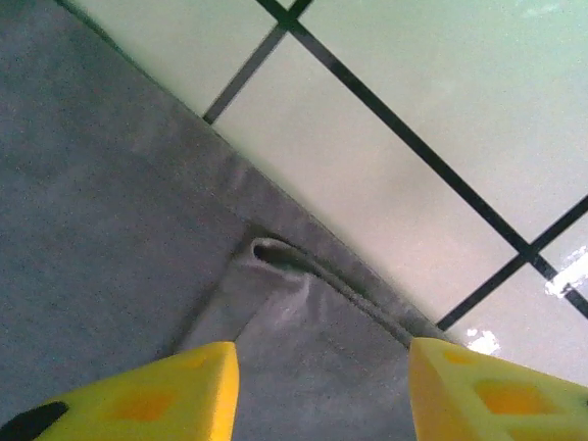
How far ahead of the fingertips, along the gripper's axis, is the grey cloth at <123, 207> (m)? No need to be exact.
~0.05 metres
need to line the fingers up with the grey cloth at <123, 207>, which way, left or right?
left
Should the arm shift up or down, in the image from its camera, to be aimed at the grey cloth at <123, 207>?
up
